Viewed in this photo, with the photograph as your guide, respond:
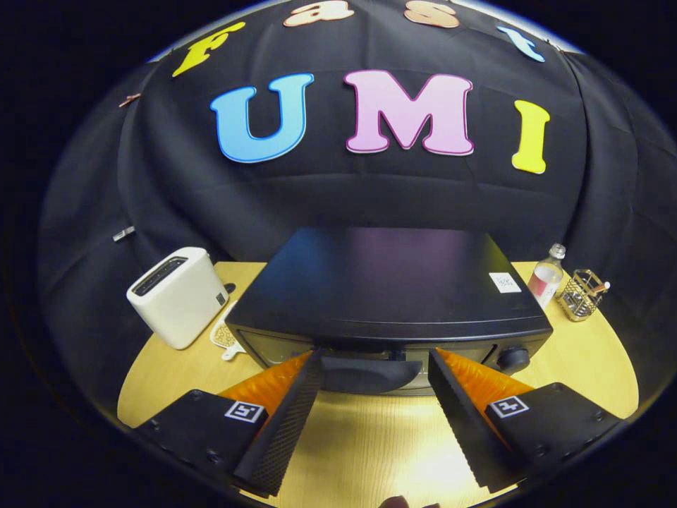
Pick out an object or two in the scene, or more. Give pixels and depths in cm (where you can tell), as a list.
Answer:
- pale wood desk [583, 360]
- small white sticker [504, 283]
- wire basket [582, 295]
- clear bottle [546, 276]
- toaster oven [386, 292]: 20.5 cm
- white two-slot toaster [178, 295]: 33.9 cm

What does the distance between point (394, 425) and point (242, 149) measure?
80.2 centimetres

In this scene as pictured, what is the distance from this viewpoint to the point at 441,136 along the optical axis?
51.2 cm

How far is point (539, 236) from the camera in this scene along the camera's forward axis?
0.611 meters

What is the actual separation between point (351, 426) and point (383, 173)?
25.36 inches

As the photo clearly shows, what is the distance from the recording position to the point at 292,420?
0.077 m

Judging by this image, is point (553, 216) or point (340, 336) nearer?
point (340, 336)

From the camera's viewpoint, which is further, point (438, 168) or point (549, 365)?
point (438, 168)

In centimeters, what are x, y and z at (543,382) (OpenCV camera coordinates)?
(30.4, 22.8, 18.8)

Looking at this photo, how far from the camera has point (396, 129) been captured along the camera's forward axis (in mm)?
524

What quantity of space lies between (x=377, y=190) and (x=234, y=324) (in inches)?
21.90

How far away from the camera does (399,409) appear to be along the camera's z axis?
0.750 feet

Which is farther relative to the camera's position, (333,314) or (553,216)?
(553,216)

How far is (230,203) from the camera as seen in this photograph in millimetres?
682

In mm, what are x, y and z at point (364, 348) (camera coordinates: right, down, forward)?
(19, 83, 164)

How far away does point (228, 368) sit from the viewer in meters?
0.309

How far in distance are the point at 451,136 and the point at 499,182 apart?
220 millimetres

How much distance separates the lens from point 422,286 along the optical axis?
208 millimetres
